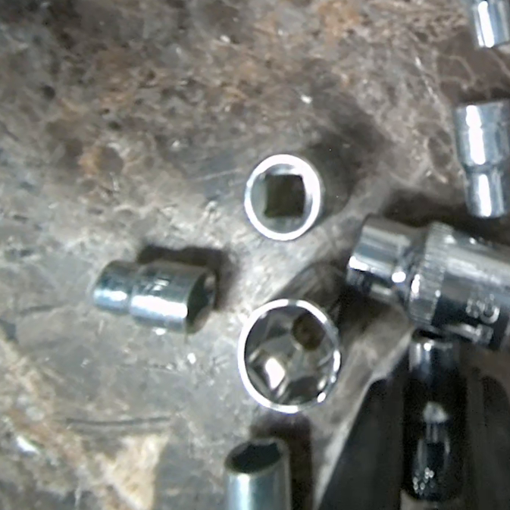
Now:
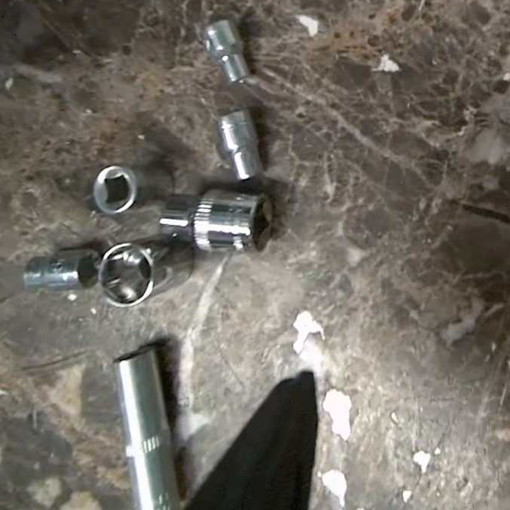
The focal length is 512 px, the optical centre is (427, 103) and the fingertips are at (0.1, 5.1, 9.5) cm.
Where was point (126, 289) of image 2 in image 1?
[270, 362]
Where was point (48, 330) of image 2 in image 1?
[114, 370]
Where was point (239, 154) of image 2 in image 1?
[487, 174]
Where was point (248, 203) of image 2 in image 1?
[509, 273]
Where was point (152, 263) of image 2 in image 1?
[325, 331]
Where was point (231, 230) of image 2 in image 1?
[475, 312]
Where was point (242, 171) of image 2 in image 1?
[486, 203]
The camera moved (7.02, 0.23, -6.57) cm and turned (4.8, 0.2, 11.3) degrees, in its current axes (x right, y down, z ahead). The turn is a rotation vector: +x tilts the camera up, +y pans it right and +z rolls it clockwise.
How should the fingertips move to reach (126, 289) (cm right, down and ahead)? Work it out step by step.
Match in image 1: (270, 362)
Lens distortion: small
Corrected for the turn = (270, 362) rotated by (-4.8, -0.2, -11.3) degrees = (321, 446)
Parallax in x = 321 - 126 = 195 px
Pixels from centre = 321 - 427 = -106 px
Depth = (focal length · move right - pixels from centre · move ahead) / parallax = (512 · 7.02 - (-106) · (-6.57)) / 195 = (3594.24 - 696.42) / 195 = 2897.82 / 195 = 14.9 cm
Right of the camera ≈ -8.8 cm
Down from the camera ≈ 5.0 cm
From the fingertips = (right, down, depth) - fingertips = (-8.8, 5.0, 14.9) - (0.1, 5.1, 9.5) = (-8.9, -0.1, 5.4) cm
Would the fingertips close on that exact spot? no
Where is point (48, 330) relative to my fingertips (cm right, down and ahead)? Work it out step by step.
Match in image 1: (114, 370)
Lens distortion: small
Corrected for the turn = (114, 370) rotated by (-4.8, -0.2, -11.3) degrees = (160, 489)
Parallax in y = 489 - 330 = 159 px
Pixels from centre = 489 - 103 = 386 px
Depth = (focal length · move down - pixels from centre · move ahead) / parallax = (512 · 0.23 - 386 · (-6.57)) / 159 = (117.76 - (-2536.02)) / 159 = 2653.78 / 159 = 16.7 cm
Right of the camera ≈ -12.4 cm
Down from the camera ≈ 6.9 cm
From the fingertips = (right, down, depth) - fingertips = (-12.4, 6.9, 16.7) - (0.1, 5.1, 9.5) = (-12.5, 1.8, 7.2) cm
Would the fingertips close on that exact spot? no
